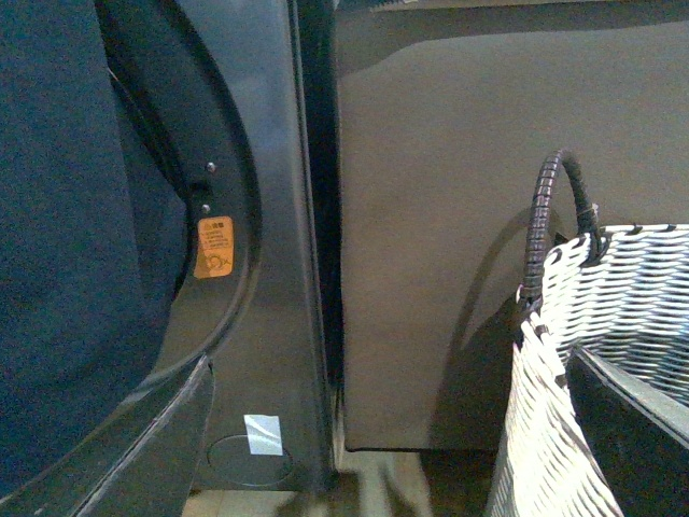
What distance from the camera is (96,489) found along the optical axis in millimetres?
62

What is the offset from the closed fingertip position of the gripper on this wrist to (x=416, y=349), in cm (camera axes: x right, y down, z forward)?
(6.8, 6.9, 35.6)

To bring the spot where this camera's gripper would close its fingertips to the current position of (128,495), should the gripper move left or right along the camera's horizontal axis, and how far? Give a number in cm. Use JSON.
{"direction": "left", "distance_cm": 4.3}

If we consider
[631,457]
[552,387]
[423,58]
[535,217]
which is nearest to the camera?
[631,457]

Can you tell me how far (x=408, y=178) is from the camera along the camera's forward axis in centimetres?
36.6

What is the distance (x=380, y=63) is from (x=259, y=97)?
95 millimetres

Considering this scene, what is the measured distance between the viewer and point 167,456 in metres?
0.079

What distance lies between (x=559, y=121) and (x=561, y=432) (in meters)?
0.245

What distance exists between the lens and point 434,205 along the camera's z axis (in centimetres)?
37.5

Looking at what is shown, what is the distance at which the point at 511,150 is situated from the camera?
0.348 meters

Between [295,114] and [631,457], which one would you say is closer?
[631,457]

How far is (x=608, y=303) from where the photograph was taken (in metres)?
0.387

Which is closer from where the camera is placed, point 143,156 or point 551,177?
point 551,177

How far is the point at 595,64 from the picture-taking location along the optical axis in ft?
1.032

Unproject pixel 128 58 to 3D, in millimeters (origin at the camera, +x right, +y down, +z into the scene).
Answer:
(-157, -149, 308)

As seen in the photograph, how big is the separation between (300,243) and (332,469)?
13.08 inches

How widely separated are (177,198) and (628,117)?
14.58 inches

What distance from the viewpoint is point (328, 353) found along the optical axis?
1.535ft

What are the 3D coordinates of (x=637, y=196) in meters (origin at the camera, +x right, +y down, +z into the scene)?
(0.252, -0.058, 0.365)

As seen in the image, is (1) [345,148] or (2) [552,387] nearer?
(2) [552,387]

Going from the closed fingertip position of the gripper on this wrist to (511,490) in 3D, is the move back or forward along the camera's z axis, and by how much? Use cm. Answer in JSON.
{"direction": "forward", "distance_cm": 17.3}

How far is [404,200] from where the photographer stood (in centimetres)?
37.6

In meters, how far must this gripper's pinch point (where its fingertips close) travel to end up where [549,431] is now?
0.157

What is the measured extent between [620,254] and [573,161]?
0.124 m

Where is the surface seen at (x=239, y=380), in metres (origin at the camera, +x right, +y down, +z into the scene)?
(-0.114, 0.127, 0.463)

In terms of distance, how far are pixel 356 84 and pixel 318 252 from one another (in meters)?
0.151

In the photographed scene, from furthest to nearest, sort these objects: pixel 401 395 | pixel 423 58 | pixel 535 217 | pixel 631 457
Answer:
pixel 401 395 → pixel 423 58 → pixel 535 217 → pixel 631 457
